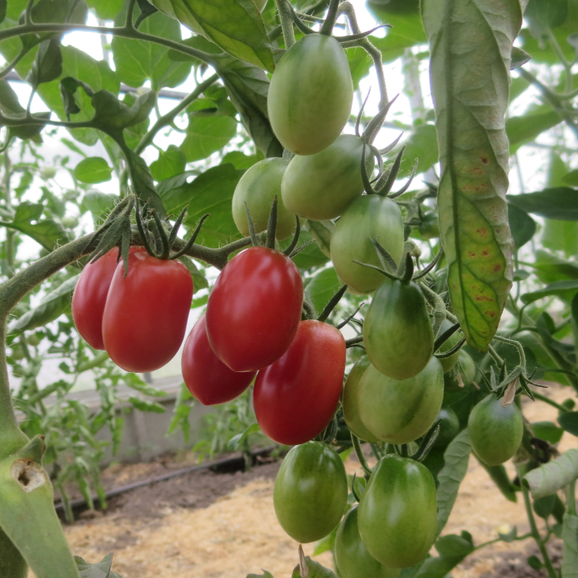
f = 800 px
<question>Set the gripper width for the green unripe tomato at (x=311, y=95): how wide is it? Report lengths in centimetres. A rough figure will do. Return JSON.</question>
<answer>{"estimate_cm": 3}</answer>
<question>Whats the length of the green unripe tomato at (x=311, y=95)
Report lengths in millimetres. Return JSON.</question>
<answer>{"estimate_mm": 44}</answer>
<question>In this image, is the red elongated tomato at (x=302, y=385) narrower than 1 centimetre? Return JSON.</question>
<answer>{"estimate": false}</answer>
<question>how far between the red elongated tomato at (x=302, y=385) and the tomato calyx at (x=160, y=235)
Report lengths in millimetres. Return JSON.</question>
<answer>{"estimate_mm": 84}</answer>
